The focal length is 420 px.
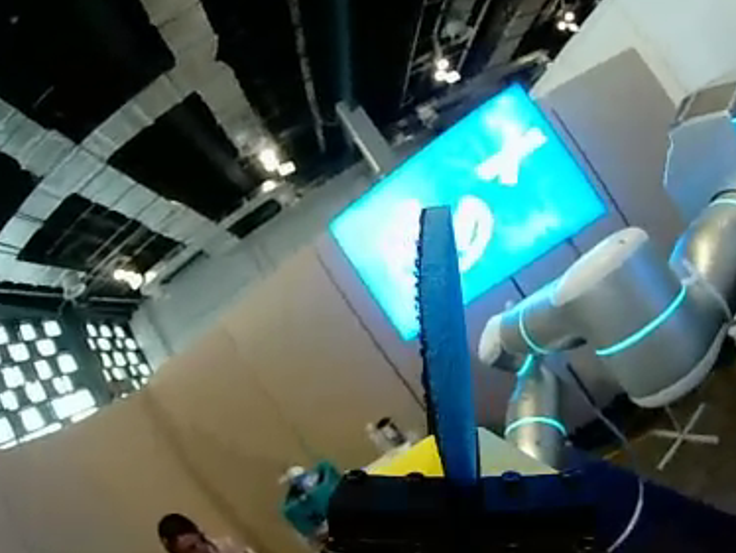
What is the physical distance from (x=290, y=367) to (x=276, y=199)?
213.33 inches

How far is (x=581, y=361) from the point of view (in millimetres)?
2103

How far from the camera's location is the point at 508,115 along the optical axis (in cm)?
149.5

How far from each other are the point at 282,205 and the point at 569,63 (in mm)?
5556

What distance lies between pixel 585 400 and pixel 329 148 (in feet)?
20.355

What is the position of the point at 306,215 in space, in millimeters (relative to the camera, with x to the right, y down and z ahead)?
(-1136, -1076, 7393)

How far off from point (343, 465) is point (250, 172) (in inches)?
213.35

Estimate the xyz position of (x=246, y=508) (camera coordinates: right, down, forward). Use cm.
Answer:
(-92.7, 157.5, 249.7)

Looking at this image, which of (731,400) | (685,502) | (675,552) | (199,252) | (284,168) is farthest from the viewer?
(199,252)

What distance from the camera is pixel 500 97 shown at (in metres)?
1.487

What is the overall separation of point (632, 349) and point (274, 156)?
21.818 feet

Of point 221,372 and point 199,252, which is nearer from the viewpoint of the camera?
point 221,372

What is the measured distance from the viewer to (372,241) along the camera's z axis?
1815 mm

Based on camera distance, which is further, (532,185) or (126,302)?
(126,302)

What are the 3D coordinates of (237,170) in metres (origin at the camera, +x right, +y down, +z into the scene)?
(-2.193, -1.680, 6.425)

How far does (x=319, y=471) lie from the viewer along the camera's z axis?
205.0 centimetres

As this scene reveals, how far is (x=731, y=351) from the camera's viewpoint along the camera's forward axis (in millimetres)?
1641

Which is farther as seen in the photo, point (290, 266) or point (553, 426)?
point (290, 266)

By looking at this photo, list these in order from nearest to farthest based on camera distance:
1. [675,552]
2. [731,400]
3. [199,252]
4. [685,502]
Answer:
[675,552], [685,502], [731,400], [199,252]

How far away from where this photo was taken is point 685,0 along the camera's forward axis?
4.862 feet

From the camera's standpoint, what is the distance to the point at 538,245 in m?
1.582

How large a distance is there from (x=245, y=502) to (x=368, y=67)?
18.912 ft

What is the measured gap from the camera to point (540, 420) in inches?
22.83
